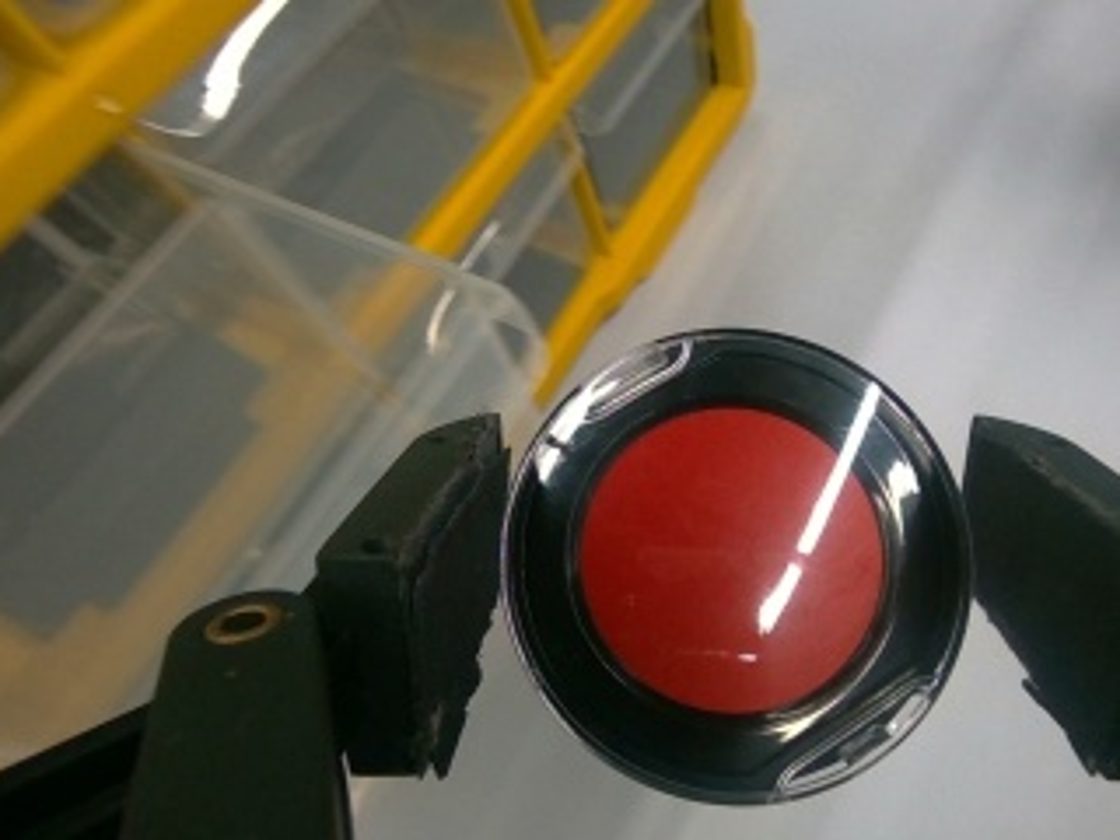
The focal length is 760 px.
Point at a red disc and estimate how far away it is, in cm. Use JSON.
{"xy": [733, 554], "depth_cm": 8.3}
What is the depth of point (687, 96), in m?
0.375
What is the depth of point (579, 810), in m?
0.271
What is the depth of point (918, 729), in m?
0.266
